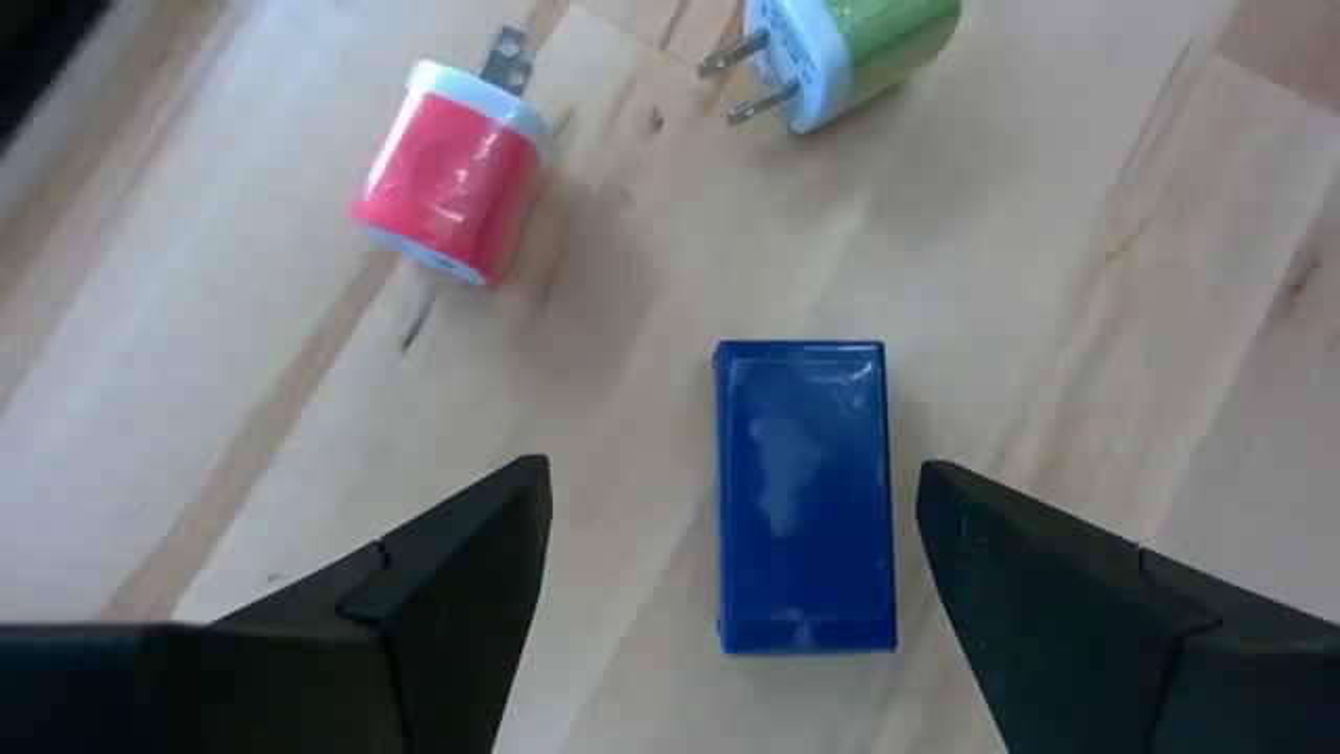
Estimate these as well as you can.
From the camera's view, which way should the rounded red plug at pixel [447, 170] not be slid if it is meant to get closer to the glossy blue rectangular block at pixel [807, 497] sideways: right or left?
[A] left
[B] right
[A]
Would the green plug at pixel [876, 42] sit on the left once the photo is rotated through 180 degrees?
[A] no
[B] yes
[B]
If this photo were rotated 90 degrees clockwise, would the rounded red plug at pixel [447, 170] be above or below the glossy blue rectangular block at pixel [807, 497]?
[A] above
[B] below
[A]
